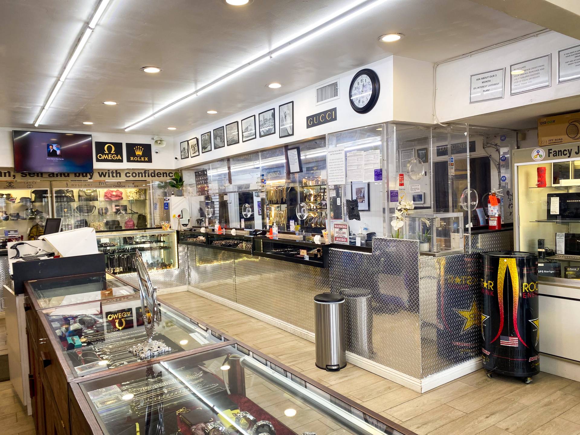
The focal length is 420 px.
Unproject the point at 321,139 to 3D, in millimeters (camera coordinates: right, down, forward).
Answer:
(397, -985, 5238)

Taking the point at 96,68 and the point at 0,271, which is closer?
the point at 96,68

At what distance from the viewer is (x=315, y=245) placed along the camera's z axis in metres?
4.81

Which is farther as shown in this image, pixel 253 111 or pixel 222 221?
pixel 222 221

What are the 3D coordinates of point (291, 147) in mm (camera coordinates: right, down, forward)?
(23, -966, 5754)

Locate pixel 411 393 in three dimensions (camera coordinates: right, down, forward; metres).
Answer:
(1.07, 1.55, 3.66)

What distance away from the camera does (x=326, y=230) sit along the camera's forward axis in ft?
16.8

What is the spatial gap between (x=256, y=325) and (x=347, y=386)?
217 centimetres

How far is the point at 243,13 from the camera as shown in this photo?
3.08m

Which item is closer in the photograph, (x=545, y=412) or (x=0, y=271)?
(x=545, y=412)

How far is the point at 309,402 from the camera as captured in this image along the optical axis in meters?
1.25

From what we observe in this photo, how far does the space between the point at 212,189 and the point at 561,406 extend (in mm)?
6161

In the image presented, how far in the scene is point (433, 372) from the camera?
378 centimetres

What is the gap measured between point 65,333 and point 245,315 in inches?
171

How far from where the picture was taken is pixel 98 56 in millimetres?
3914

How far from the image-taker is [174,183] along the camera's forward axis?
859cm

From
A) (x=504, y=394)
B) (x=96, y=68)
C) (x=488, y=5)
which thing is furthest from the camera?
(x=96, y=68)

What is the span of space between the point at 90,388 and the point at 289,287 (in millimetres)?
4095

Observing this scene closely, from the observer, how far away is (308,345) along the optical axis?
490cm

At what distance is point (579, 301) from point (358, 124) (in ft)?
8.70

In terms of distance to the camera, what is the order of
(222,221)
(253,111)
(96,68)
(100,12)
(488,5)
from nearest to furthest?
1. (488,5)
2. (100,12)
3. (96,68)
4. (253,111)
5. (222,221)

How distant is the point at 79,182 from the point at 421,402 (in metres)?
7.26

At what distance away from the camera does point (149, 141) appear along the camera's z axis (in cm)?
852
